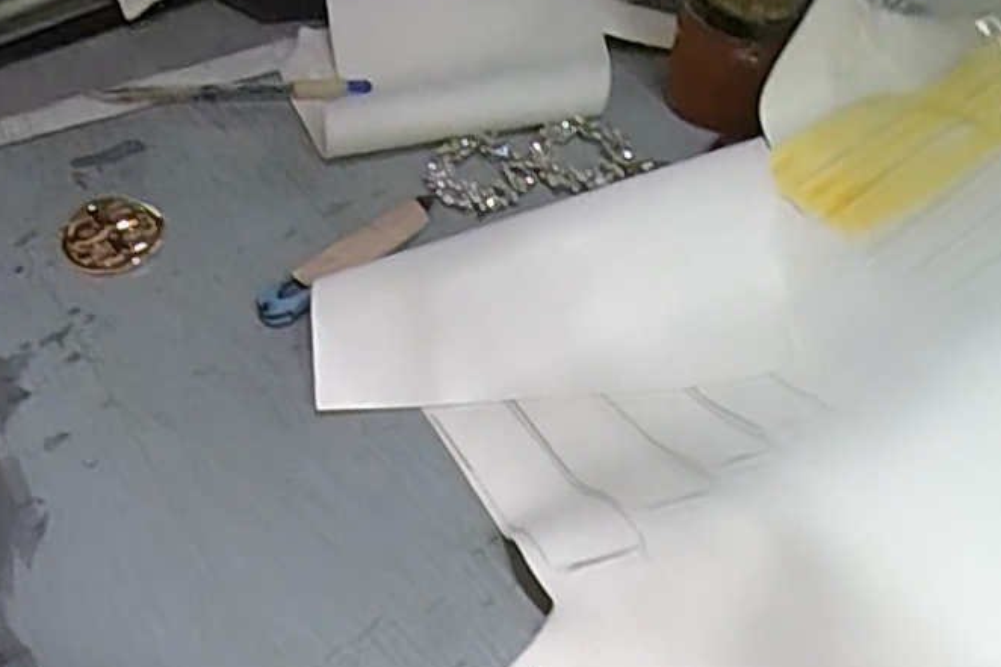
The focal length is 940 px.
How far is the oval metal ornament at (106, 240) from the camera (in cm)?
44.5
